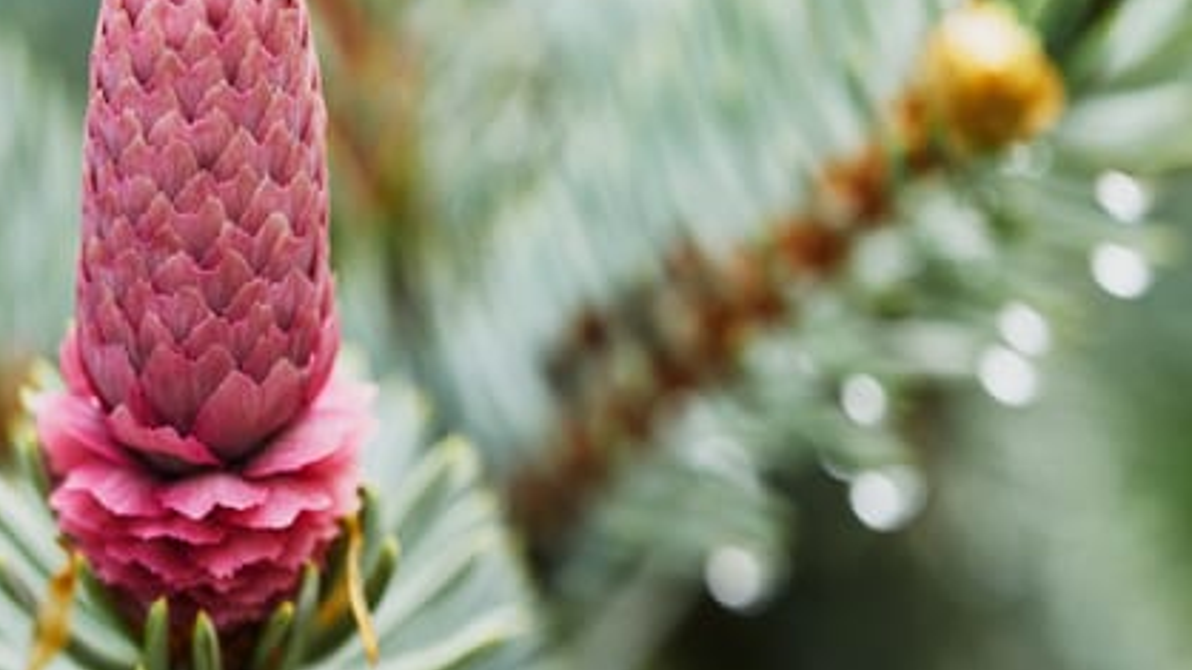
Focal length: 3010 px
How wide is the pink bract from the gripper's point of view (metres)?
0.019 m
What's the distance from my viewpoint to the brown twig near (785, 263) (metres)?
0.227 m
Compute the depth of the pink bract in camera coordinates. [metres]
0.168 m
